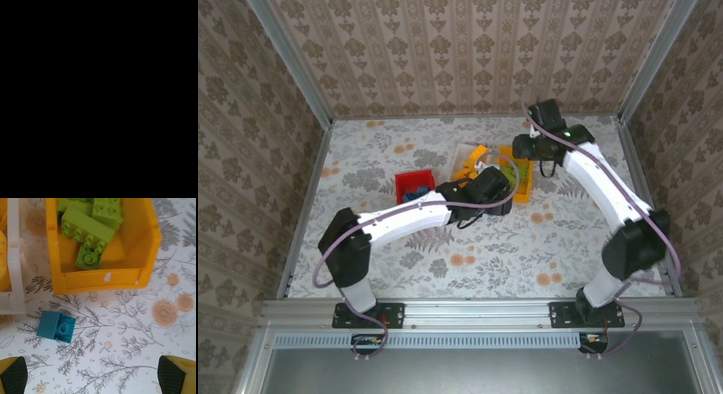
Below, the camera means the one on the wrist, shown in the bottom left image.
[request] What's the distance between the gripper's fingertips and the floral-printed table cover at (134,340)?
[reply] 16.9 centimetres
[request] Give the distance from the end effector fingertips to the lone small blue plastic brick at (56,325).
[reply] 11.6 centimetres
